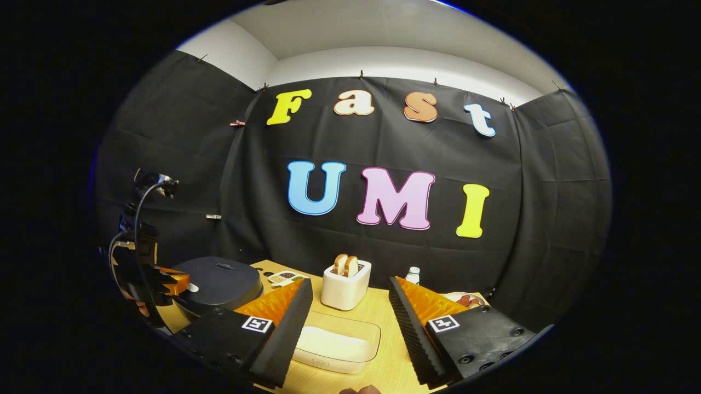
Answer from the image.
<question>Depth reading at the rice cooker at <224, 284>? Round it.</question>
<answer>approx. 25 cm</answer>
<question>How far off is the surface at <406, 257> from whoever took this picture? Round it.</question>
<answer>approx. 79 cm</answer>
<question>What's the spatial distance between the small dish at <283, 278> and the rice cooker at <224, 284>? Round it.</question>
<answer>approx. 47 cm</answer>
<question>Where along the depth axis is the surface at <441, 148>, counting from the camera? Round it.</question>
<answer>approx. 80 cm</answer>
